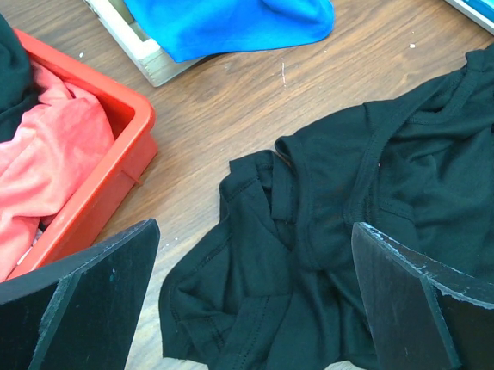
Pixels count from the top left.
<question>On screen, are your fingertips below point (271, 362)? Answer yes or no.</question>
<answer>No.</answer>
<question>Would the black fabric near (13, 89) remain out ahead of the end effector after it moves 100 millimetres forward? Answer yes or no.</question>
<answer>Yes.</answer>
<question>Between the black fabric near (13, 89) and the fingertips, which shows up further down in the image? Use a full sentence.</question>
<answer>In the image, the fingertips appear further down.</answer>
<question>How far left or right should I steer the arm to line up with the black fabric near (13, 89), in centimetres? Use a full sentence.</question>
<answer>With respect to the gripper tips, the lateral displacement of the black fabric near (13, 89) is 22 centimetres left.</answer>
